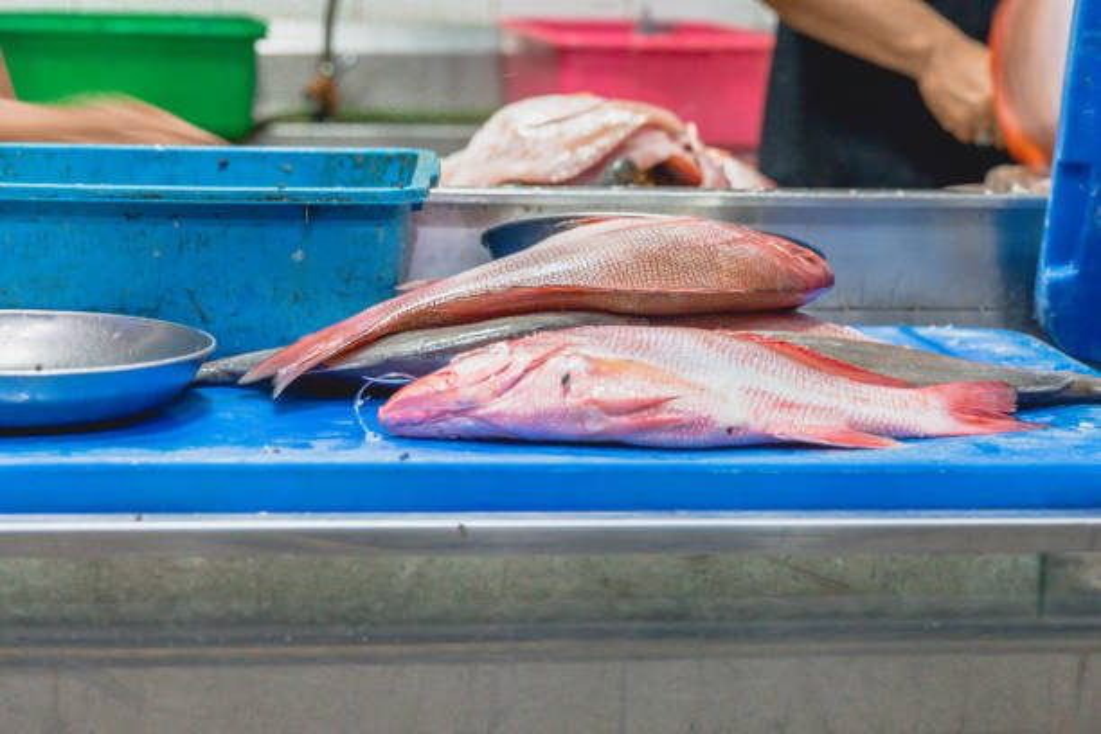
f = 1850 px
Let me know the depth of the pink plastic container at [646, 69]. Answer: Around 262.6 cm.
